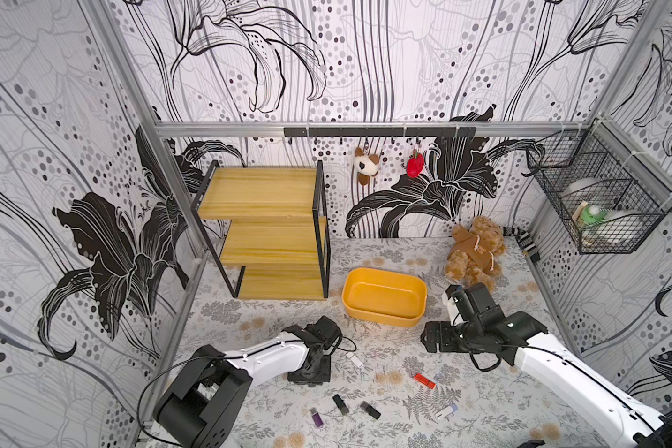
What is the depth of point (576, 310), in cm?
103.3
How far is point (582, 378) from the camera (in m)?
0.48
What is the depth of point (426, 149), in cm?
101.4
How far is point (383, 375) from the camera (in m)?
0.92
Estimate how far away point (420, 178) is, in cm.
108.9
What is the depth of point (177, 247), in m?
1.10
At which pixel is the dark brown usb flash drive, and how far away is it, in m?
(375, 414), 0.850 m
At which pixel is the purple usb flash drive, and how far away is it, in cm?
(317, 419), 84.5 cm
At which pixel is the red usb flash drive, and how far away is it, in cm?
(420, 378), 91.2 cm
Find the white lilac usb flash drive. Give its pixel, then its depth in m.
(452, 408), 0.850 m
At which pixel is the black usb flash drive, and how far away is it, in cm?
(343, 407), 85.9 cm
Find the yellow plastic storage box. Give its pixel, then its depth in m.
(389, 297), 1.097 m
